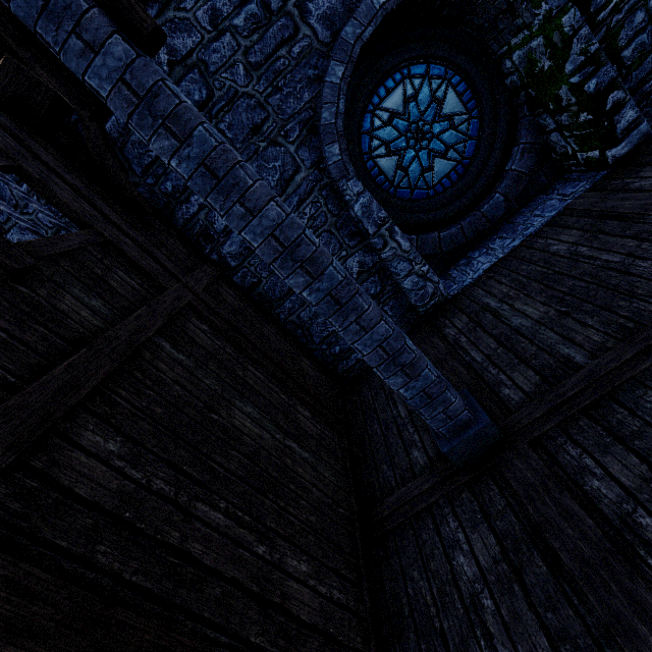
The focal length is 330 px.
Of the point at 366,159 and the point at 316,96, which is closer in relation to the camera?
the point at 316,96

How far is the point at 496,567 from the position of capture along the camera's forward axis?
8.06 feet

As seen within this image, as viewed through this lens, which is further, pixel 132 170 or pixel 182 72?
pixel 132 170

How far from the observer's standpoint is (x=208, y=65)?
4168 millimetres

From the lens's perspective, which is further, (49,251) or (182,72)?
(182,72)

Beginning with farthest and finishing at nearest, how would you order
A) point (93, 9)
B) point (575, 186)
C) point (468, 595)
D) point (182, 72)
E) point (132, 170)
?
point (575, 186), point (132, 170), point (182, 72), point (468, 595), point (93, 9)

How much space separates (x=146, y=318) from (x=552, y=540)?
3626 mm

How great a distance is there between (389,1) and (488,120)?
253 cm

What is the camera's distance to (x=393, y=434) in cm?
422

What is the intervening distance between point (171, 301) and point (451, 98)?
17.9ft

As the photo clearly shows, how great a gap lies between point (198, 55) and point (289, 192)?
6.34 ft

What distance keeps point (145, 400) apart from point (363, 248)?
149 inches

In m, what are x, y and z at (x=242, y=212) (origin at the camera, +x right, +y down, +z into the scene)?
(-0.57, -0.78, 2.25)

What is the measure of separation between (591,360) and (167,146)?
3.90m

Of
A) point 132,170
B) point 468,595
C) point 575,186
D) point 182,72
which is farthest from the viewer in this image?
point 575,186

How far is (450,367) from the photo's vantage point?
4293 millimetres

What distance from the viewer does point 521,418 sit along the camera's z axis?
3.10 metres

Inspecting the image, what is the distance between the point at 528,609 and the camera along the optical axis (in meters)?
2.17

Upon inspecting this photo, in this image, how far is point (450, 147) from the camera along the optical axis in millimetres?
5648

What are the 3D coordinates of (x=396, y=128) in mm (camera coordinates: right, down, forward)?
(1197, -3333, 5512)

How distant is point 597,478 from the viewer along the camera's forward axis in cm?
240

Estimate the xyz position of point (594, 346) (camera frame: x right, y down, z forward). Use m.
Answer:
(2.56, 0.20, 3.11)

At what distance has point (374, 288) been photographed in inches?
212
